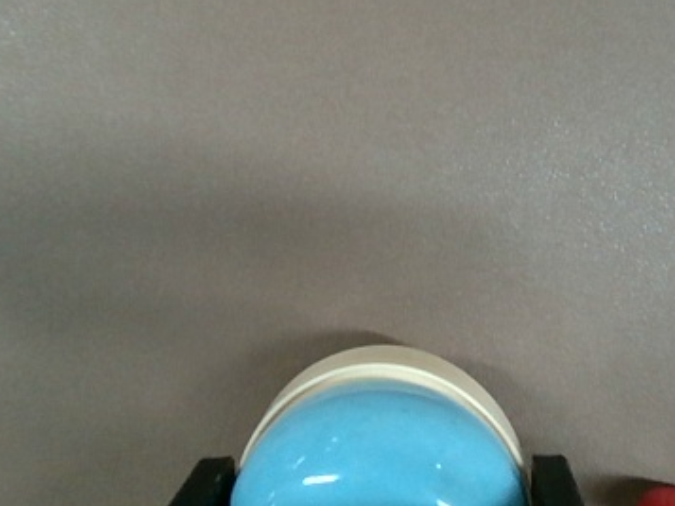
**Question:** Which is nearer to us in this shot, the spot at (x=483, y=278) or the spot at (x=328, y=489)?
**Answer:** spot at (x=328, y=489)

**Question:** How far is the spot at (x=352, y=442) from where the picture was taken (inches)? Leave out the unit.
**Answer:** 5.1

**Question:** For this image, determine the depth of the spot at (x=0, y=106). Report lengths in inches. Leave out the unit.
**Answer:** 7.2

**Question:** What's the distance to the spot at (x=99, y=469) from the camera position (inches)? Leave out the unit.
**Answer:** 7.3

**Question:** depth of the spot at (x=254, y=127)
Report lengths in inches. Leave out the unit.
**Answer:** 7.0

**Question:** Compute the norm of the vector from the spot at (x=99, y=469) to the spot at (x=352, y=442). Report lengths in inches. Leave out the unit.
**Answer:** 3.3

**Question:** What's the camera depth reading for the spot at (x=144, y=63) (inches)? Leave out the unit.
**Answer:** 7.1

